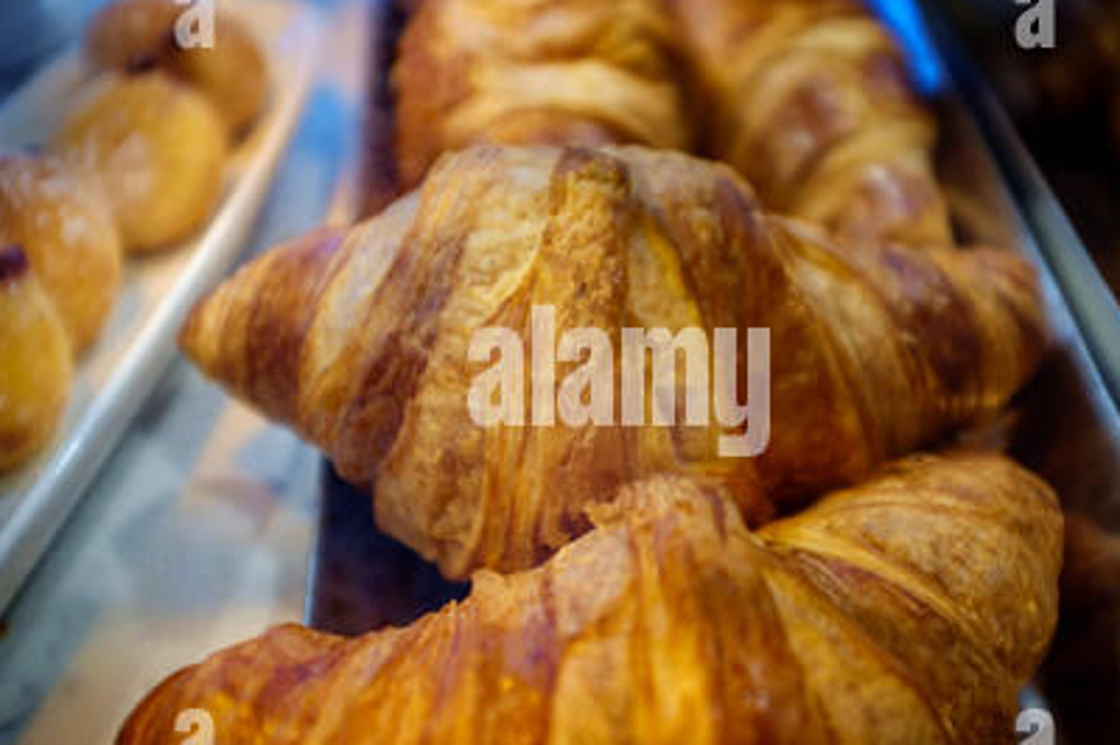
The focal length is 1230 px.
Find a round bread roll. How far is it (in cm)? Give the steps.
Pixel: (194, 65)
Opposite edges: (96, 15), (267, 91)
Span in the image = √((267 - 96)² + (91 - 15)²) = 187 px
True span ≈ 6.5 cm
Distance from the camera = focal length × true span / span in the image = 1230 × 6.5 / 187 = 42.8 cm
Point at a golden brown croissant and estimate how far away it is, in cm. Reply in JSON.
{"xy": [662, 665], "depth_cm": 23.0}
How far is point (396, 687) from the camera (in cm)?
24.0
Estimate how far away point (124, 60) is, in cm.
42.1
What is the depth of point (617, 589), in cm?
23.8
